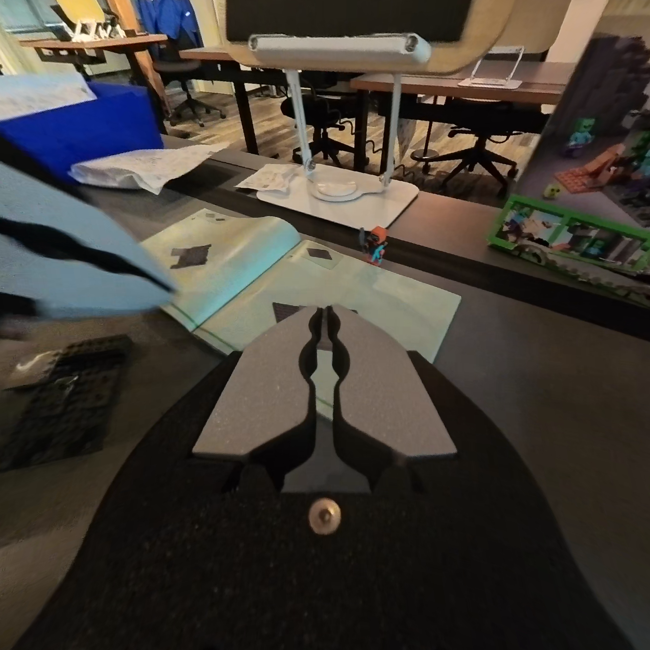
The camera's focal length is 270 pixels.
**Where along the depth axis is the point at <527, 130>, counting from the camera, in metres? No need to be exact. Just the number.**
1.17

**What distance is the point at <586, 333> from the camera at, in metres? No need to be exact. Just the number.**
0.24

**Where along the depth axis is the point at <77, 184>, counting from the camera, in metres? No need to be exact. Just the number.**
0.49

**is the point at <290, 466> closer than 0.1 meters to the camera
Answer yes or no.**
Yes.

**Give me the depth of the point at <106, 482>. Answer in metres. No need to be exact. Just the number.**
0.17

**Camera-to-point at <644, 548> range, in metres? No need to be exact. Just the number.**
0.15

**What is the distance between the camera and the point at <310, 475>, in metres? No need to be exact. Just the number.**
0.17

